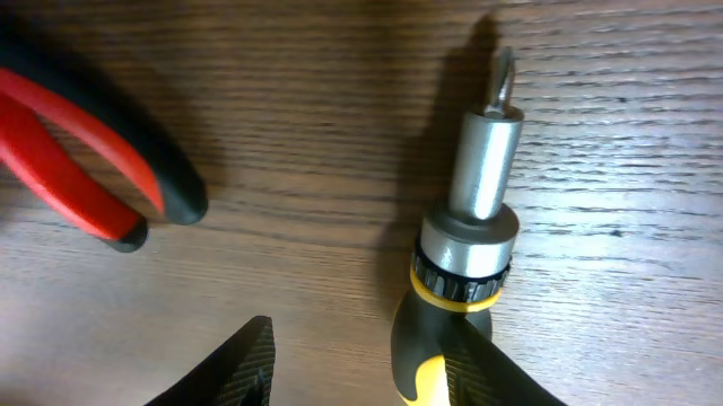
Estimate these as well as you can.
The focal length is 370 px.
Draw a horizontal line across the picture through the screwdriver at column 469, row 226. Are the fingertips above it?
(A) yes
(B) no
B
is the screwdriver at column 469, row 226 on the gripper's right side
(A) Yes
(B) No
A
